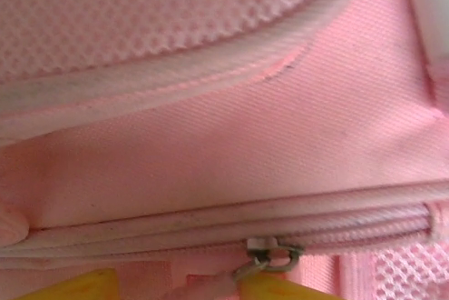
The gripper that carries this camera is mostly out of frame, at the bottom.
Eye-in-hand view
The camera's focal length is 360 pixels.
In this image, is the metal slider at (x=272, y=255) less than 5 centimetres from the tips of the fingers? Yes.
